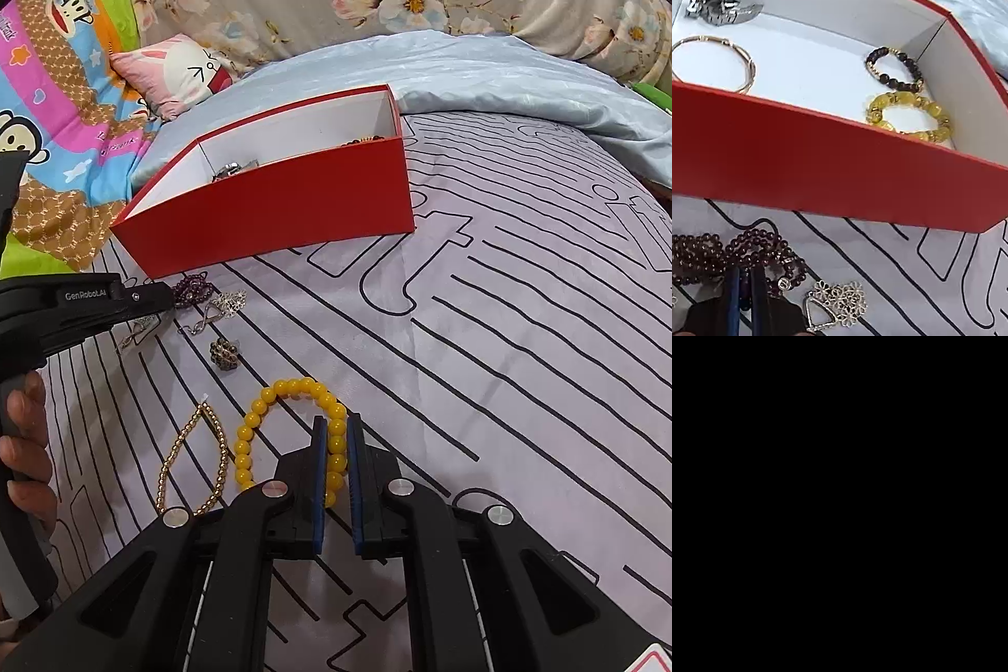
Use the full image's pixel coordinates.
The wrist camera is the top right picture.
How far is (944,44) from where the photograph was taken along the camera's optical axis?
291 millimetres

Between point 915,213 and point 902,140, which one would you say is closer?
point 902,140

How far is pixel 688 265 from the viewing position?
4.73 inches

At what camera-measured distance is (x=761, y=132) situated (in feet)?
0.368

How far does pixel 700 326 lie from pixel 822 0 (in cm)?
25.4

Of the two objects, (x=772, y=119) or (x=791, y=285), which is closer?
(x=772, y=119)

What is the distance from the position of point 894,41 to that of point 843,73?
8.3cm

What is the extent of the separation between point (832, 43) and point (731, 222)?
0.184 m

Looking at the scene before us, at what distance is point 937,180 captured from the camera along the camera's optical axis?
0.155m

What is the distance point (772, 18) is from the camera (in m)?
0.257

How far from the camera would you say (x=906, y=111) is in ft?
0.855

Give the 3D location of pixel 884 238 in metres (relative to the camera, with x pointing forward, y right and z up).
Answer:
(0.183, 0.025, -0.037)

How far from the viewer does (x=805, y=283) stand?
0.147 metres

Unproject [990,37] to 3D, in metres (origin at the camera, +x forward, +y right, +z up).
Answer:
(0.455, 0.238, 0.190)

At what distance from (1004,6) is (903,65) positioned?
0.818 metres

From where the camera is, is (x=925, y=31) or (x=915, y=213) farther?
(x=925, y=31)

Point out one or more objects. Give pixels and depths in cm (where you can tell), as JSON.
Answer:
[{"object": "silver watch", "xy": [722, 6], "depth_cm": 21.9}, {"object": "dark bead bracelet", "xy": [894, 69]}, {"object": "thin gold bangle", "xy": [711, 72]}, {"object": "amber bead bracelet", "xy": [909, 113]}, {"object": "dark purple bead strand", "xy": [722, 255]}, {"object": "red box", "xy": [800, 152], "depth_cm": 12.5}]

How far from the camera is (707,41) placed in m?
0.206
